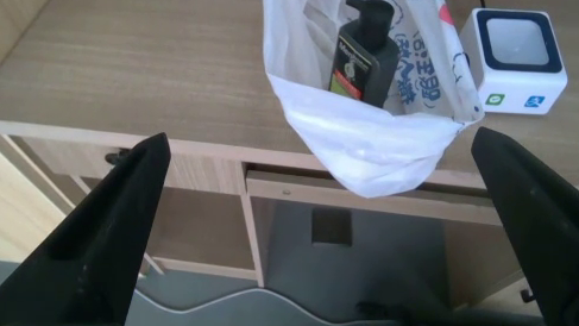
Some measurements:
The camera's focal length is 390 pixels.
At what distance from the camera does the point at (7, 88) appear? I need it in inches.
18.1
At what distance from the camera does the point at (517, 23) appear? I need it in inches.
18.1
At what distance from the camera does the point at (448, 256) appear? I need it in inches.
42.1
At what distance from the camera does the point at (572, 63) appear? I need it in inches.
20.5
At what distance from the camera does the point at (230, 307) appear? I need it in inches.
39.6
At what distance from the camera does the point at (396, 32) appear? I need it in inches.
18.9
